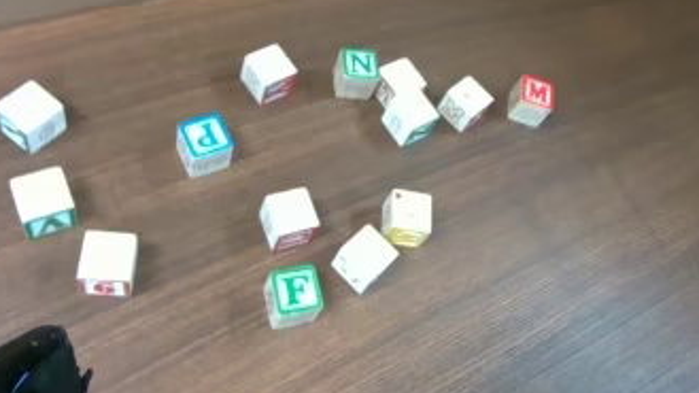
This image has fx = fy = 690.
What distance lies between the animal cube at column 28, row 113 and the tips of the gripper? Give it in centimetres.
43.3 cm in a straight line.

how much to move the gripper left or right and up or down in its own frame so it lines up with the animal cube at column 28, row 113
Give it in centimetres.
Aligning the claw with the animal cube at column 28, row 113 in the gripper's frame takes 25.2 cm to the left and 12.1 cm down.

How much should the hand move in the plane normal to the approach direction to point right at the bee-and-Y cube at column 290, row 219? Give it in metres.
Shift 0.085 m to the left and 0.192 m down.

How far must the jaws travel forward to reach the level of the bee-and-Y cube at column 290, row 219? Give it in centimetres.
Looks like 31.5 cm.

